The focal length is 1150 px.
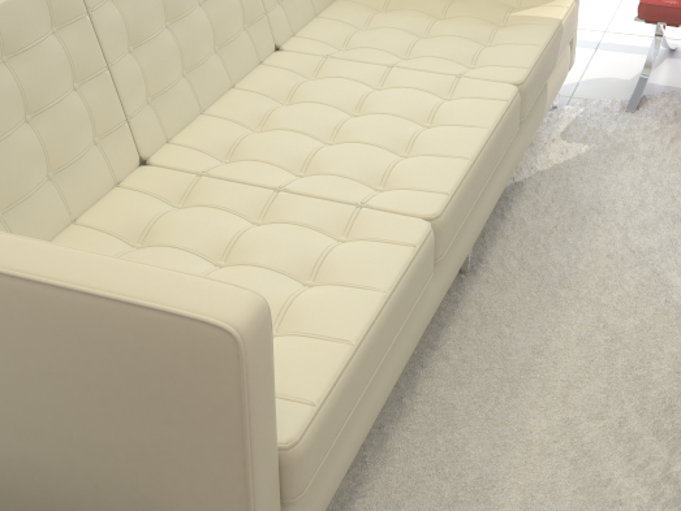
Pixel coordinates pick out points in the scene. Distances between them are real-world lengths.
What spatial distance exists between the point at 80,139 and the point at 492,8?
5.37ft

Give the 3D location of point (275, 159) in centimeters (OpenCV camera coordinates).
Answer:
(-16, -23, 274)

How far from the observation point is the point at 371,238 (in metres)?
2.44

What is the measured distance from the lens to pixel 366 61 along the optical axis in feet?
10.7

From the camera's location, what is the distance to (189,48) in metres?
2.92

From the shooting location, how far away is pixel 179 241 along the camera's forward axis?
95.2 inches

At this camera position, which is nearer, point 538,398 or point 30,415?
point 30,415

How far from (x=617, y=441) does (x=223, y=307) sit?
47.0 inches

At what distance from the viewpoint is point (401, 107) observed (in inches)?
118

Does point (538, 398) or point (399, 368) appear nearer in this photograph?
point (399, 368)

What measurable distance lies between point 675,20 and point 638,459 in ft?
5.85

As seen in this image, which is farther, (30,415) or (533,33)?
(533,33)

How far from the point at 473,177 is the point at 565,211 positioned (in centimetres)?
76

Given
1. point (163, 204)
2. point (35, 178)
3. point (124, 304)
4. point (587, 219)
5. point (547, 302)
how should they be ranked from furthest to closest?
point (587, 219)
point (547, 302)
point (163, 204)
point (35, 178)
point (124, 304)

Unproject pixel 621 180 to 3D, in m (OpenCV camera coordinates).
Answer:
(0.85, -0.23, 3.55)

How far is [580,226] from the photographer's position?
331 centimetres

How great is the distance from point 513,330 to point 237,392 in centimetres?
132

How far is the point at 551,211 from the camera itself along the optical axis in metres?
3.39

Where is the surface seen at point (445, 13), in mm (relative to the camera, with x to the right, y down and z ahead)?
(338, -770, 3636)

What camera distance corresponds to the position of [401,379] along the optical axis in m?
2.73

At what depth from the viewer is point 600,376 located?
8.98 feet

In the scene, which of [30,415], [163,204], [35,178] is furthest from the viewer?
[163,204]

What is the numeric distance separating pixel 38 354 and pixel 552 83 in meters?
2.20
